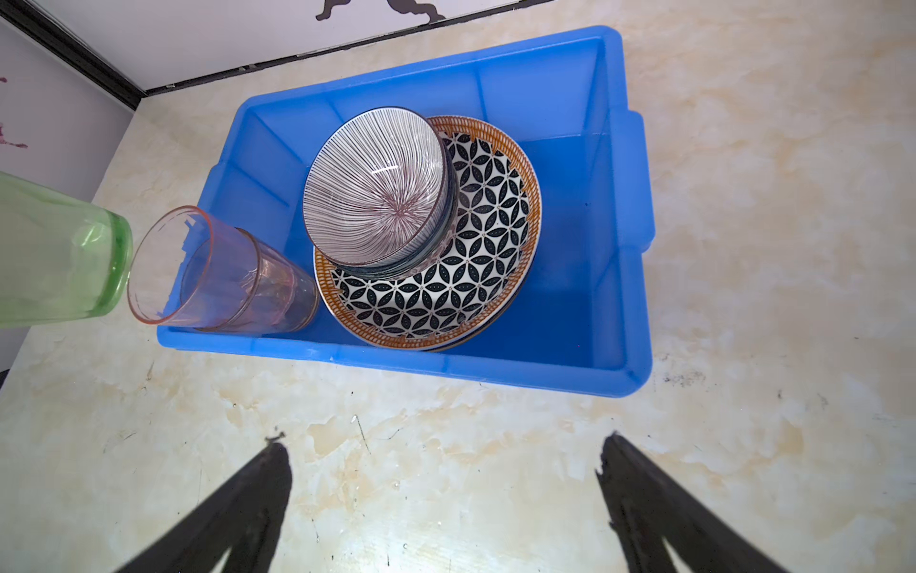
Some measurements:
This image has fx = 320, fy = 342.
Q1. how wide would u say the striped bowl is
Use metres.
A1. 0.12

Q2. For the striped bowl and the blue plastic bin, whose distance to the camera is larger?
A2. striped bowl

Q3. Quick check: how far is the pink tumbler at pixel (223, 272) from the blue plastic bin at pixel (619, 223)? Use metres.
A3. 0.27

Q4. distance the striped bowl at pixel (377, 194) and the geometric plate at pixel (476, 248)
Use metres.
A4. 0.10

